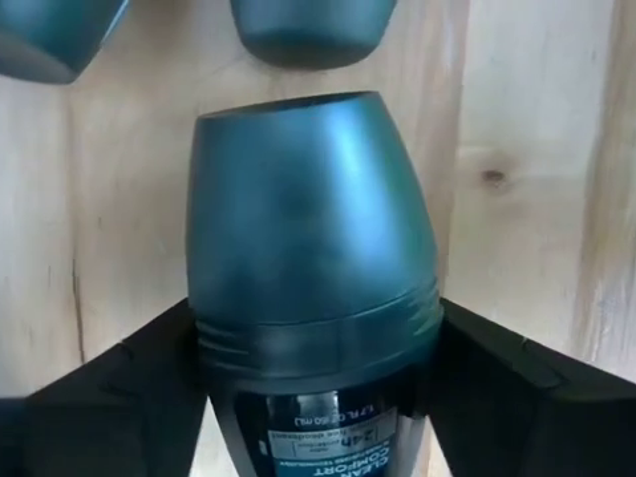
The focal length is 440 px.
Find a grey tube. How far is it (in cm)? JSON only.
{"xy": [312, 253], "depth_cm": 6.8}
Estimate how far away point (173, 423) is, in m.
0.073
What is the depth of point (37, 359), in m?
0.112
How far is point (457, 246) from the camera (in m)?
0.103
